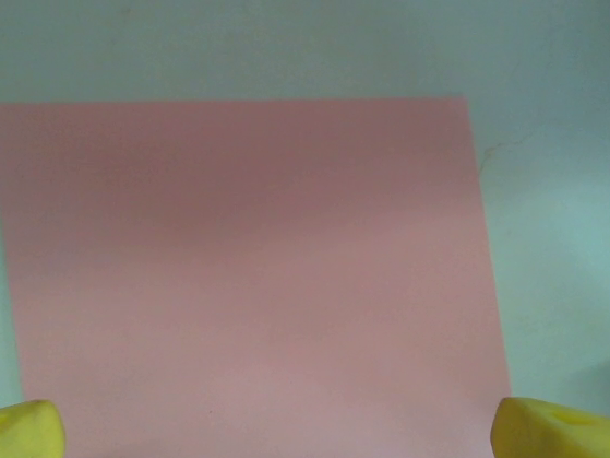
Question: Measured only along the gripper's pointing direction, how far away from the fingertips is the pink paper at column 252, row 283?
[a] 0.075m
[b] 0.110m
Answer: a

